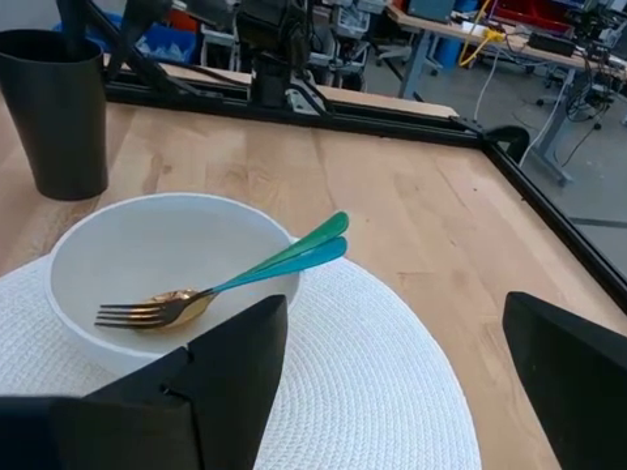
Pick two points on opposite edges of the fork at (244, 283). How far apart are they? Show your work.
Real size ≈ 16.3 cm
Edge pixels: (101, 326), (337, 257)
Apparent size = √((337 - 101)² + (326 - 257)²) = 246 px
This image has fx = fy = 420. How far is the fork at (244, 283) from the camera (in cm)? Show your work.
Depth = focal length · real size / apparent size = 420 · 16.3 / 246 = 27.8 cm
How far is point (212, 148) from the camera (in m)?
0.520
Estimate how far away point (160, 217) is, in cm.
30.9
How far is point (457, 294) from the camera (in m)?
0.414
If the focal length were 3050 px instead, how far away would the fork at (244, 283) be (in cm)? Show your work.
Depth = focal length · real size / apparent size = 3050 · 16.3 / 246 = 202.1 cm
